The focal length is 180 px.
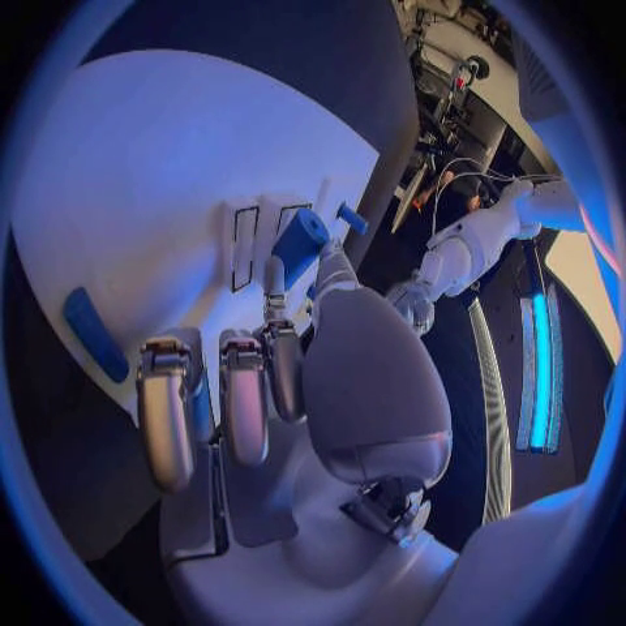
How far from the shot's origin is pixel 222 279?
0.129 metres

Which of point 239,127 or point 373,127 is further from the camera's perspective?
point 373,127

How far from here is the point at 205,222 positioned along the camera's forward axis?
0.297 feet

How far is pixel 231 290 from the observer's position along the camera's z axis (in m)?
0.129

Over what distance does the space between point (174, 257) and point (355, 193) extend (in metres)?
0.259

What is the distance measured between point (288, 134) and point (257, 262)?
8.3 cm

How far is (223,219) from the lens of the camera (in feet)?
0.332

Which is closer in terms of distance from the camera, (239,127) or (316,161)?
(239,127)

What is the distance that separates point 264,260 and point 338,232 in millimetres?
177

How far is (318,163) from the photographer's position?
0.145m

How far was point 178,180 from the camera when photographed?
0.064m

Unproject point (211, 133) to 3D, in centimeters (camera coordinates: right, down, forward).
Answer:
(-5.0, -7.3, 6.4)

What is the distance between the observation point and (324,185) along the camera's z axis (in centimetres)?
17.1

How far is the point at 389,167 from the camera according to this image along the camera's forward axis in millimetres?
336

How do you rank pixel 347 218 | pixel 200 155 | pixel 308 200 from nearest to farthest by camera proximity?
pixel 200 155
pixel 308 200
pixel 347 218

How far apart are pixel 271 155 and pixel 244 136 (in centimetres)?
2.7

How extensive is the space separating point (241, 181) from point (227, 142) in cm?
2.4

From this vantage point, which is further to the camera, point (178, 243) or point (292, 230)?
point (292, 230)

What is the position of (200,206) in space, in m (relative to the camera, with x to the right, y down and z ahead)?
(-0.062, -0.048, 0.082)

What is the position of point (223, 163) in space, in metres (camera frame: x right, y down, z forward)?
(-0.049, -0.067, 0.079)

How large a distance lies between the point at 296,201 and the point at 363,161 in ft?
0.515

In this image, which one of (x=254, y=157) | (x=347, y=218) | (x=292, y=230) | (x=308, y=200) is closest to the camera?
(x=254, y=157)

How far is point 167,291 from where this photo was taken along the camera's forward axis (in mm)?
89
